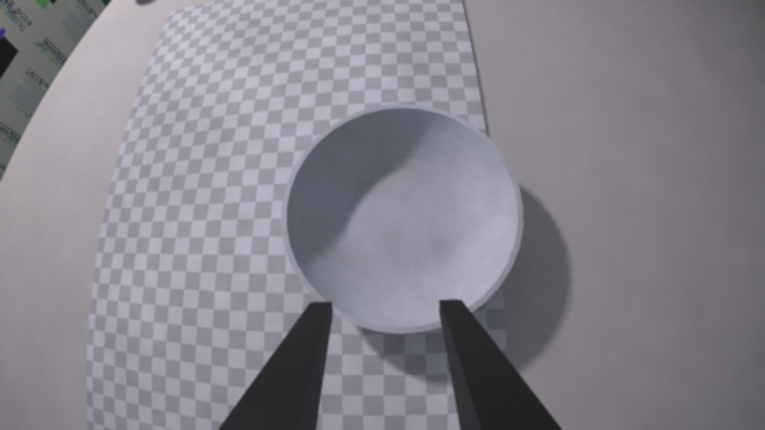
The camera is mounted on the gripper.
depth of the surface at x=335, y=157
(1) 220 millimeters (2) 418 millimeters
1
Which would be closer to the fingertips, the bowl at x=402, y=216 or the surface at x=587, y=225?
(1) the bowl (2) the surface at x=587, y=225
1
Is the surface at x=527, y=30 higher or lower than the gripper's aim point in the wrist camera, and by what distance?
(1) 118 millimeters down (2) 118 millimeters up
2
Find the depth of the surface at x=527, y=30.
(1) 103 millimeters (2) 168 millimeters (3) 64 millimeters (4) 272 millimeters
4
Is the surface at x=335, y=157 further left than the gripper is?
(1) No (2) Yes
2
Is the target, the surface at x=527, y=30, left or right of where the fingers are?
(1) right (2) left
1
